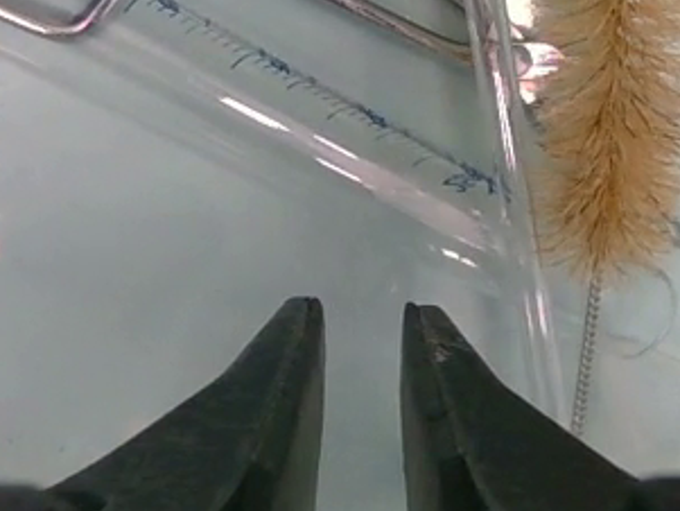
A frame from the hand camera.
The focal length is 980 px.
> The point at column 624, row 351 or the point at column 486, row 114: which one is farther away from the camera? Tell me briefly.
The point at column 624, row 351, I'd say.
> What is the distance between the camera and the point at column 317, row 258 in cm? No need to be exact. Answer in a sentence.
It's about 20 cm away.
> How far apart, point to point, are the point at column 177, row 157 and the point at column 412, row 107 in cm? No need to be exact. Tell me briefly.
About 5 cm.
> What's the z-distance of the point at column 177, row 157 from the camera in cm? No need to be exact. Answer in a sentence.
It's 18 cm away.
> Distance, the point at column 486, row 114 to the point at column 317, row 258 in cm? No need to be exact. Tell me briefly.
Roughly 4 cm in a straight line.
